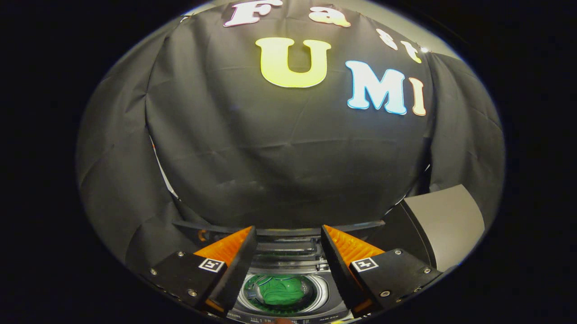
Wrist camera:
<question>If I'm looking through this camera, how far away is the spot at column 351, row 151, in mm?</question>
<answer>696 mm</answer>
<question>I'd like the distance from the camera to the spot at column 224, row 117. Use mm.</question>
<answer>499 mm</answer>
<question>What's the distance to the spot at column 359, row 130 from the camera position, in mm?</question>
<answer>646 mm</answer>
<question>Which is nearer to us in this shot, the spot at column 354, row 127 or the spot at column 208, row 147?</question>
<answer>the spot at column 208, row 147</answer>
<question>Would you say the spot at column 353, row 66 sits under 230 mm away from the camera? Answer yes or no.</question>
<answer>no</answer>
